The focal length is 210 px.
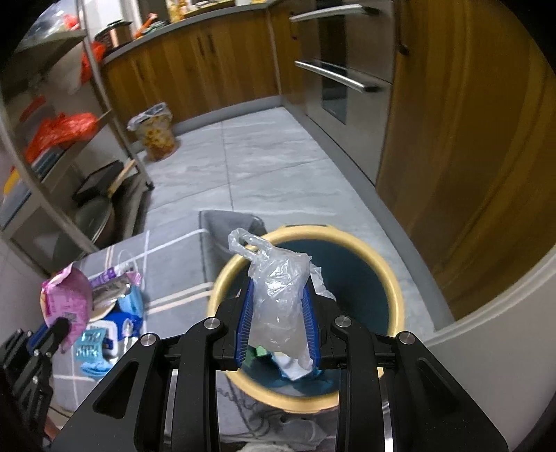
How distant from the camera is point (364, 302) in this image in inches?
12.86

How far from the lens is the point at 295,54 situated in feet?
2.44

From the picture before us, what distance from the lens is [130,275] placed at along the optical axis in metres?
0.30

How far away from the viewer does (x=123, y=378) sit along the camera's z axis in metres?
0.04

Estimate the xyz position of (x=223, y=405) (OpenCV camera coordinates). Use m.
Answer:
(-0.073, 0.230, 0.203)

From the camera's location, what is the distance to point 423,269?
1.465ft

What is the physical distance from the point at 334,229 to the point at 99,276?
0.47 metres

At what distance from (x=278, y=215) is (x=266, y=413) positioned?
1.912 feet

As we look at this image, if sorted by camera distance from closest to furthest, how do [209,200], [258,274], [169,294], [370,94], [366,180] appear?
[258,274]
[169,294]
[370,94]
[366,180]
[209,200]

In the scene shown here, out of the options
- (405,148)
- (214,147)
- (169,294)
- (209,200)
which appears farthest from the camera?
(214,147)

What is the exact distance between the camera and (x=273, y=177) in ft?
2.76

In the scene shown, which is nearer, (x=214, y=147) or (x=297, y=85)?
(x=297, y=85)

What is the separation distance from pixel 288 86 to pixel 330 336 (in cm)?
129.5

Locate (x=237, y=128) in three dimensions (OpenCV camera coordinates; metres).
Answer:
(-0.250, -0.619, 1.192)

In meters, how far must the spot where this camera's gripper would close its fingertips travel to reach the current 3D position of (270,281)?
0.02

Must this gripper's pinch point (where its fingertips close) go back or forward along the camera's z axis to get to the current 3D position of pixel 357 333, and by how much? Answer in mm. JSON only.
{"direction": "back", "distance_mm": 60}

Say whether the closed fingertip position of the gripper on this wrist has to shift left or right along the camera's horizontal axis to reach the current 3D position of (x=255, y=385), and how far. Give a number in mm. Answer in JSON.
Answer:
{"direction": "left", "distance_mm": 28}

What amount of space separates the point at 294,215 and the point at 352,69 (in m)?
0.50

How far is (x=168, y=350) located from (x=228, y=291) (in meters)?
0.23

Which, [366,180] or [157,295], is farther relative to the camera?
[366,180]

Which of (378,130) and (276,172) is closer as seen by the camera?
(378,130)

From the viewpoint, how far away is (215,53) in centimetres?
92.3

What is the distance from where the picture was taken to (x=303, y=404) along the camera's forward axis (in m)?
0.18

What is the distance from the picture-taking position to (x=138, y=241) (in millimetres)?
403

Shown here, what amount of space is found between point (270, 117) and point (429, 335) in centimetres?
137.0

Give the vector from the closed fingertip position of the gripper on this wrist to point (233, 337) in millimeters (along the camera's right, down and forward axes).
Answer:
(-18, 3, -58)

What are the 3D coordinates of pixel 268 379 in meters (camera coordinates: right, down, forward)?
(-0.017, 0.253, 0.300)
